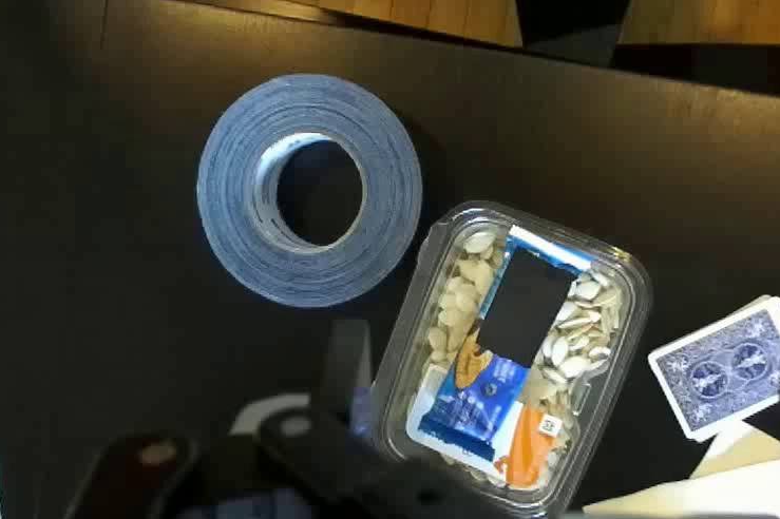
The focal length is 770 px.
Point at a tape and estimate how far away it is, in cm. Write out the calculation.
Position in the image: (305, 109)
Endpoints: (272, 300), (345, 81)
Size in pixels = sqrt((345 - 272)^2 + (300 - 81)^2) = 231 px
True size ≈ 15.4 cm
Depth = focal length * true size / size in pixels = 770 * 15.4 / 231 = 51.3 cm
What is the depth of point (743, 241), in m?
0.515
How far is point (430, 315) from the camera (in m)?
0.500
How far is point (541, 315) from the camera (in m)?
0.467
